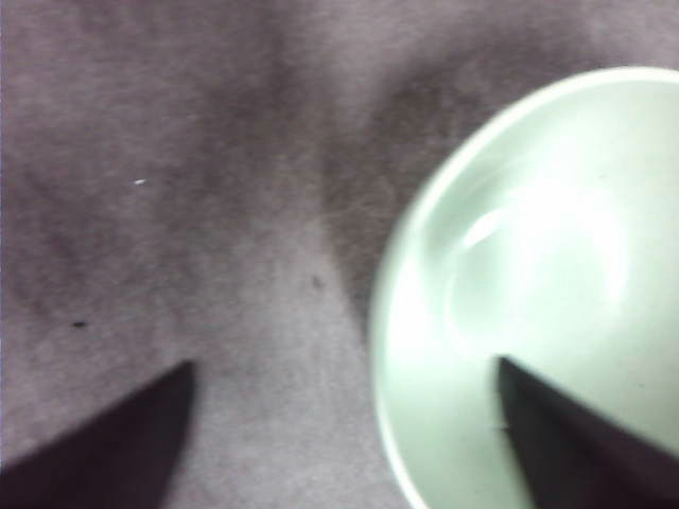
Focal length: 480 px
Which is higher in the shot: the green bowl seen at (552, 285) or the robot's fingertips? The green bowl seen at (552, 285)
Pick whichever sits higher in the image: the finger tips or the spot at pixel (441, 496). The finger tips
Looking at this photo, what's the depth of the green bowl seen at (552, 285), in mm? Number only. 173
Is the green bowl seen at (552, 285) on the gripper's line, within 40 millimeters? No
